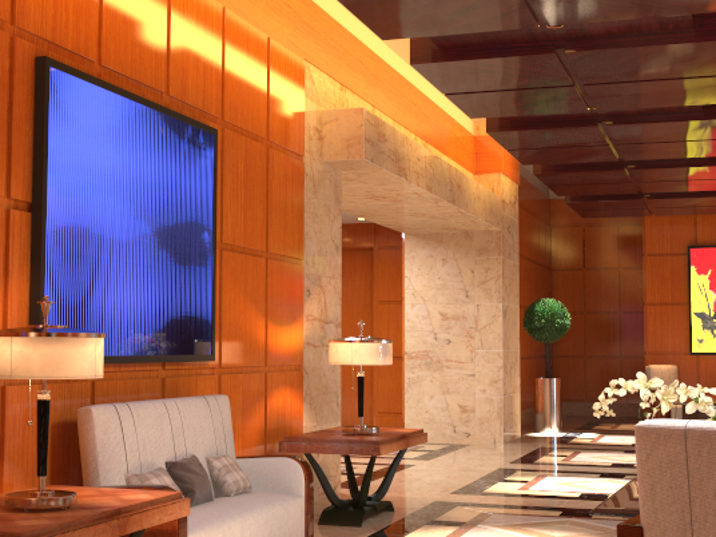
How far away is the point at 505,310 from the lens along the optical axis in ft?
51.1

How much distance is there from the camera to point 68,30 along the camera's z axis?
5.81m

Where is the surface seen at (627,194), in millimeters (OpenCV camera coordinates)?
(3743, -1036, 16679)

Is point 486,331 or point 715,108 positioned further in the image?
point 486,331

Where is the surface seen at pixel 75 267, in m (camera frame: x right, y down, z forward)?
(-1.38, 0.00, 5.74)

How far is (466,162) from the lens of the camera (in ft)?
49.5

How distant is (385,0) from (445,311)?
8851 mm

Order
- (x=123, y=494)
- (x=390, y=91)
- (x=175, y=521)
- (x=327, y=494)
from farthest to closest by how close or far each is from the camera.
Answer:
(x=390, y=91) > (x=327, y=494) > (x=175, y=521) > (x=123, y=494)

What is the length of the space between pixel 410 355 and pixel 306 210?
21.9ft

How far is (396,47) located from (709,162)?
4184 mm

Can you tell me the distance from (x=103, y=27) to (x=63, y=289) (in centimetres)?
146

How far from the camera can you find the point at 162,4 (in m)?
6.81

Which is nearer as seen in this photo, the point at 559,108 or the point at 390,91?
the point at 559,108

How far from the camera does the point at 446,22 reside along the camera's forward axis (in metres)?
7.52

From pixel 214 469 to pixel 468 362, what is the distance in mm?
9202

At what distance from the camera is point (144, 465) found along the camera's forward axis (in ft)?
19.2

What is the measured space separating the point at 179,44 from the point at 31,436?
8.80ft

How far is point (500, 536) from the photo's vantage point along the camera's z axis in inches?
306

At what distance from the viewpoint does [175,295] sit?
6.80 metres

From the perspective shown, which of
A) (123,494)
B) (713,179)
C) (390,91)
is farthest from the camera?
(713,179)

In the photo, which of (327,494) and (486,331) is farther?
(486,331)

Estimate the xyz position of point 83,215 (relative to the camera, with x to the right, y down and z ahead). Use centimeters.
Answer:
(-136, -26, 582)

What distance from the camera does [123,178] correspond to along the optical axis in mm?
6222
